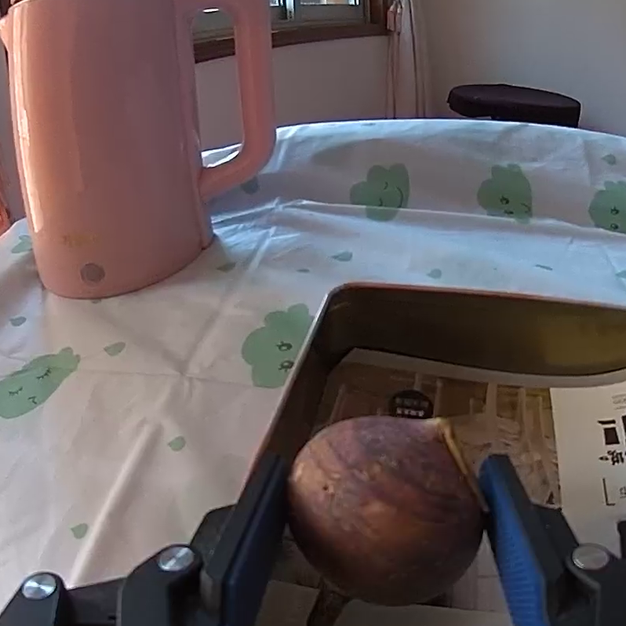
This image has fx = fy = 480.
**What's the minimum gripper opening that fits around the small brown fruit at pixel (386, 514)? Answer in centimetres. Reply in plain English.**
For the small brown fruit at pixel (386, 514), the width is 4.2 centimetres.

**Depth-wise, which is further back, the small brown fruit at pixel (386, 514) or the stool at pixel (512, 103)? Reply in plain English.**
From the camera's viewpoint, the farther of the small brown fruit at pixel (386, 514) and the stool at pixel (512, 103) is the stool.

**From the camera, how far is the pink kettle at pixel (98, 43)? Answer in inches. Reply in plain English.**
Looking through the camera, the pink kettle at pixel (98, 43) is about 7.8 inches away.

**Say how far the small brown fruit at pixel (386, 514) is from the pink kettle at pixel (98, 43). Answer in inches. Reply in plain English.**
From the small brown fruit at pixel (386, 514) to the pink kettle at pixel (98, 43) it is 11.1 inches.

